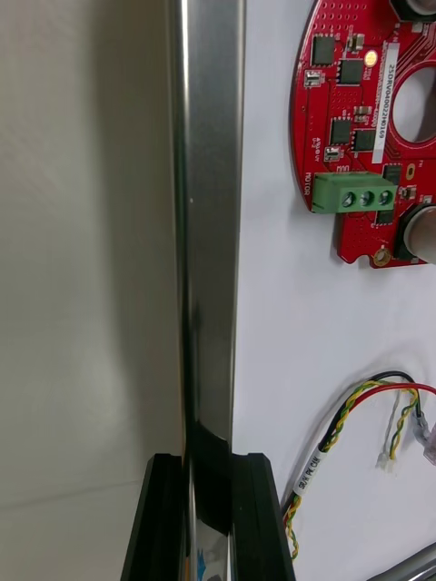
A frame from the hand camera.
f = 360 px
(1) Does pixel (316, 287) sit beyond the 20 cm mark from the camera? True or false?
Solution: false
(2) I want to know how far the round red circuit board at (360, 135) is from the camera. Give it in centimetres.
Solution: About 11.2 cm.
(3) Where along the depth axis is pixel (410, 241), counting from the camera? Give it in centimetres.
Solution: It's 12.9 cm away.
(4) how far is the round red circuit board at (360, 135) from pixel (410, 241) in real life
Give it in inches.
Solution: ~1.7 in
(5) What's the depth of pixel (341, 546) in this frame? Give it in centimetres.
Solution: Roughly 21.4 cm from the viewpoint.
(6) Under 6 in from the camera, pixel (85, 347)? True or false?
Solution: true
